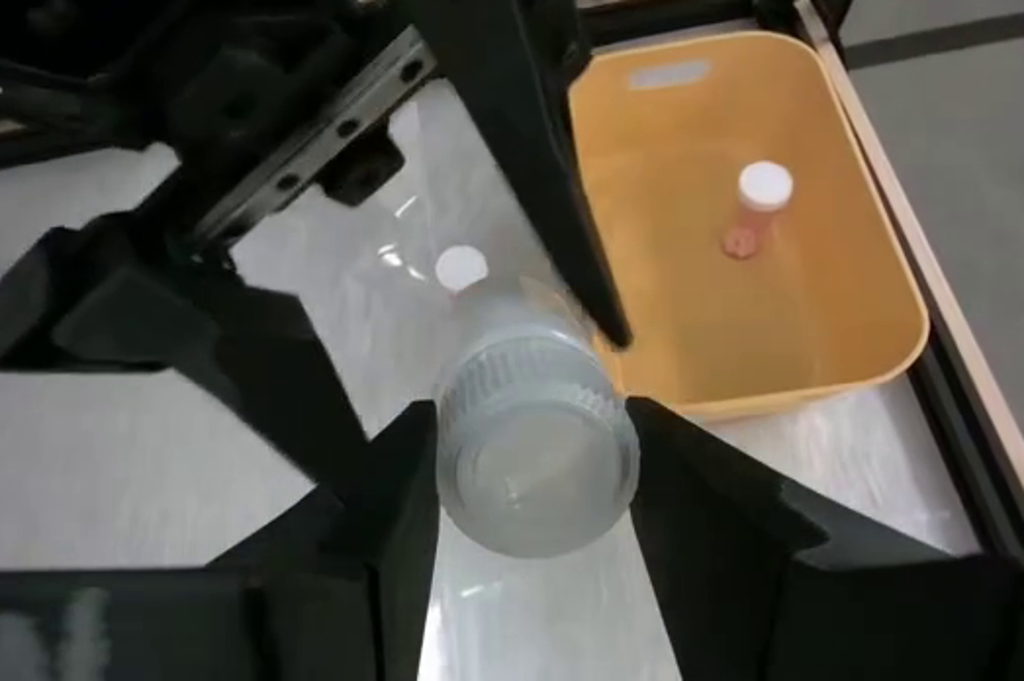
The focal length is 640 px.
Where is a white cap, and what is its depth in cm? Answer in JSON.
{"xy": [764, 179], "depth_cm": 32.3}
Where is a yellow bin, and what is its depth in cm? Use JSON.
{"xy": [786, 327], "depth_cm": 35.6}
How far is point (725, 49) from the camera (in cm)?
34.4
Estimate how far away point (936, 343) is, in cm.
32.9
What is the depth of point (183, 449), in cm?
38.0
